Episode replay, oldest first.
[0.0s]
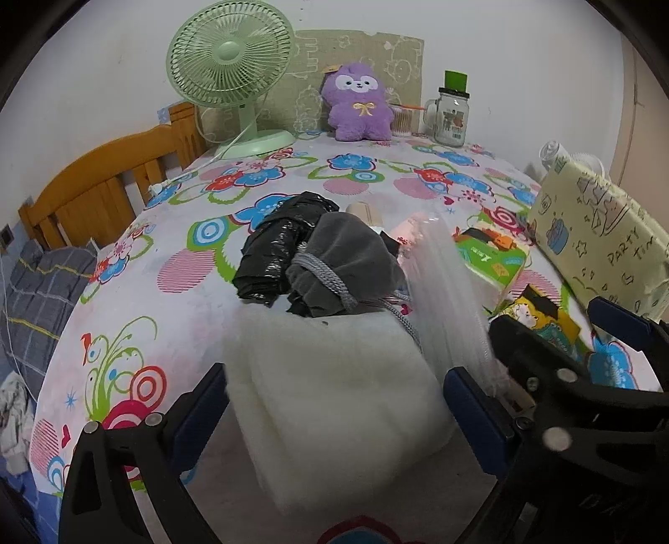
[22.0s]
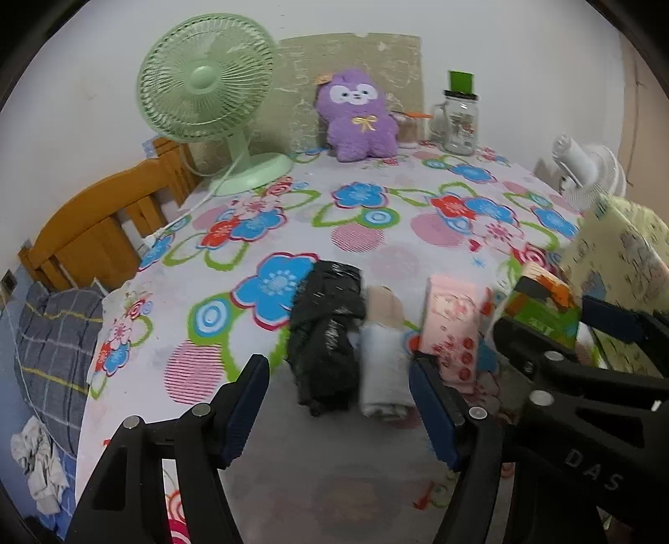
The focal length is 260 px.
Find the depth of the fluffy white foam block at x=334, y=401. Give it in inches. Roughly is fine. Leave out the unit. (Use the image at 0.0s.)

3

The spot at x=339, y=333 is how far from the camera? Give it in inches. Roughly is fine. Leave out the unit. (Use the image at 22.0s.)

6

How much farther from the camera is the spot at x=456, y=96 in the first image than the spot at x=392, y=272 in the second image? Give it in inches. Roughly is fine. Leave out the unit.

7

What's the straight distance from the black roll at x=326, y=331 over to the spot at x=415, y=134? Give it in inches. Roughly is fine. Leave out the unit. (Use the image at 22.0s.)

20

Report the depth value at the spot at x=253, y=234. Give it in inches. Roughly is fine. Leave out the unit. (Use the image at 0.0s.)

7

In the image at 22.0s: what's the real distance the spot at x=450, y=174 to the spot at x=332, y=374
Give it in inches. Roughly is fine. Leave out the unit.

15

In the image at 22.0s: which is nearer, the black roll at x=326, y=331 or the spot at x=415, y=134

black roll at x=326, y=331

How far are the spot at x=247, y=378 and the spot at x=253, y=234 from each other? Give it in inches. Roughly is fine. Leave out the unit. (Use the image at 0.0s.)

4

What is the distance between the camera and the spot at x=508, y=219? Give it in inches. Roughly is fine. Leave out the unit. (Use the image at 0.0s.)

10

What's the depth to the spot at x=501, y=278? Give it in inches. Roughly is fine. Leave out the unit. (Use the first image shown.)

5

